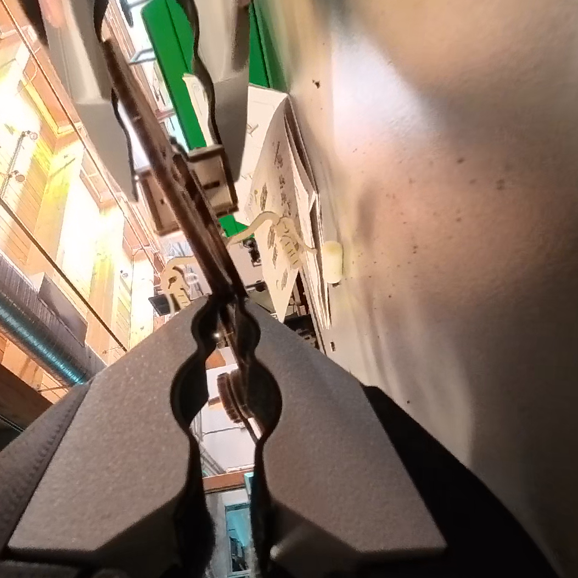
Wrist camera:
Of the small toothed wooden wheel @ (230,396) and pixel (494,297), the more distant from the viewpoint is the small toothed wooden wheel @ (230,396).
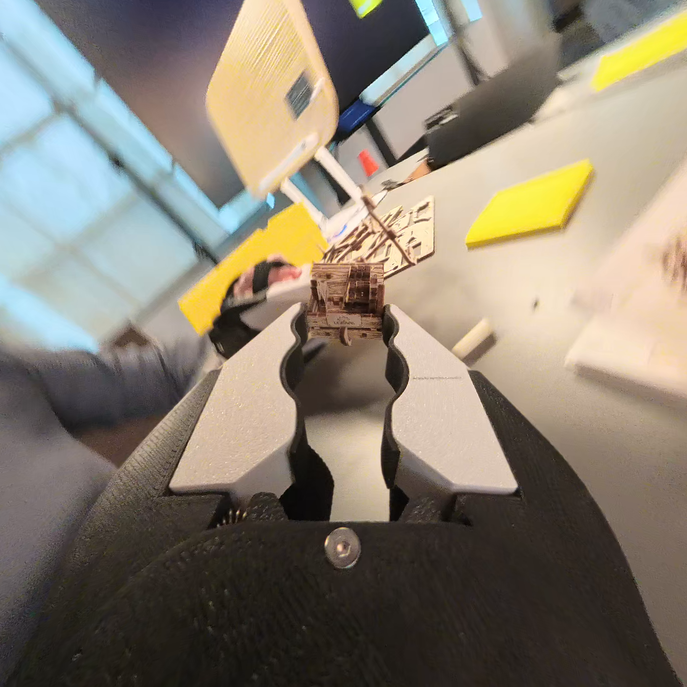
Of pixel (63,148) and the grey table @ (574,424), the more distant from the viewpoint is pixel (63,148).
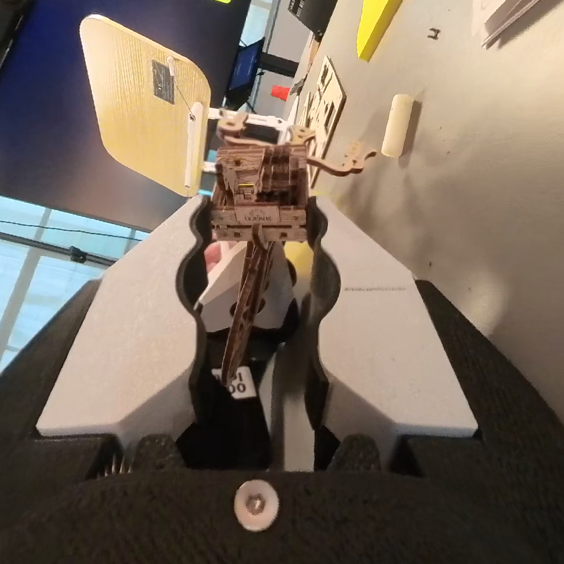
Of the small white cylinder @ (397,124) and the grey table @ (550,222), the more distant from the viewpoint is the small white cylinder.
